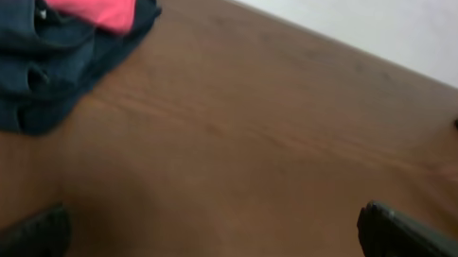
**From the fingertips, how far forward (along the gripper axis) is the black fabric seen at <10, 59>?**
0.146 m

**How far apart sideways are the gripper tips and the black fabric seen at <10, 59>, and in what direction?**
left by 0.151 m

**up or down, tool frame, gripper line to the black fabric seen at <10, 59>, how far**
up by 0.006 m

